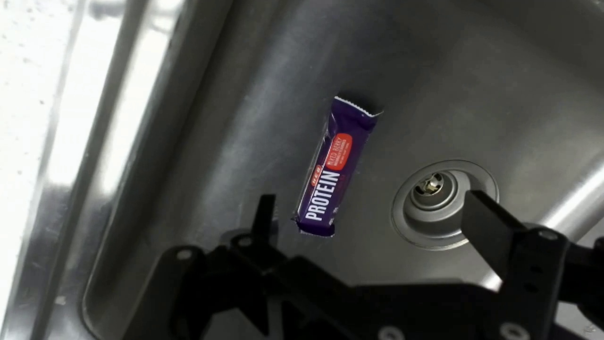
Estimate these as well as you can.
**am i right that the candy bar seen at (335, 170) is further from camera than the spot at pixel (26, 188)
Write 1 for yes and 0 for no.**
1

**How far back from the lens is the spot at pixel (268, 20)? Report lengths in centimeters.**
I'd say 25.5 cm.

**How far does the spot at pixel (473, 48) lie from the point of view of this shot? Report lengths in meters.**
Maybe 0.295 m.

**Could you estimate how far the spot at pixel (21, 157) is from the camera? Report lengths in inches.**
Around 6.8 in.

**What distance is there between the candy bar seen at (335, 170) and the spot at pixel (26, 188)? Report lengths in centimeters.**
23.3 cm or so.

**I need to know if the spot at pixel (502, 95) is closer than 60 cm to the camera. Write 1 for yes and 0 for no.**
1

